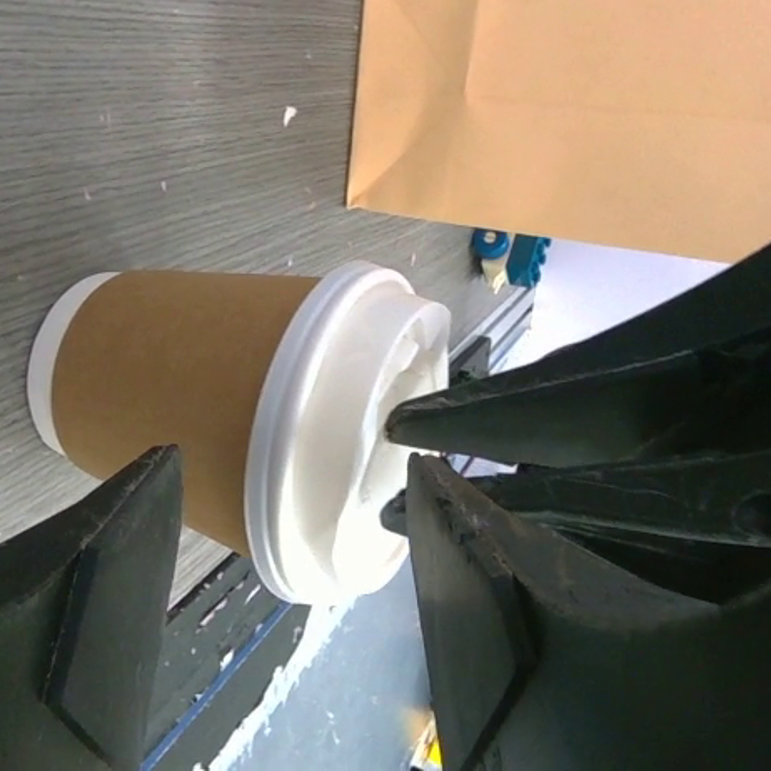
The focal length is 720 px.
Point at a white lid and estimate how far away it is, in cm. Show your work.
Location: (359, 357)
Edges: (303, 602), (381, 269)
Size in pixels = sqrt((381 - 303)^2 + (602 - 269)^2) = 342 px
Actual size: about 8.2 cm
Distance from the camera = focal length * actual size / size in pixels = 720 * 8.2 / 342 = 17.3 cm
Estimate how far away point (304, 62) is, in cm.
29.8
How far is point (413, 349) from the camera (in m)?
0.171
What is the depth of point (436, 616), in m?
0.112
